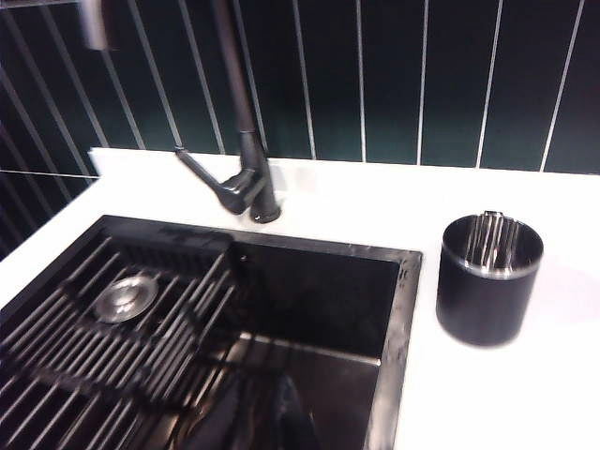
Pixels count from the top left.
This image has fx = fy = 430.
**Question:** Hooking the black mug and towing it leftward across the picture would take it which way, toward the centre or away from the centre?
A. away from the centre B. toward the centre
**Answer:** B

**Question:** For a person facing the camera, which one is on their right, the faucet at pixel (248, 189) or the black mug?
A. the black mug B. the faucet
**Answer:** B

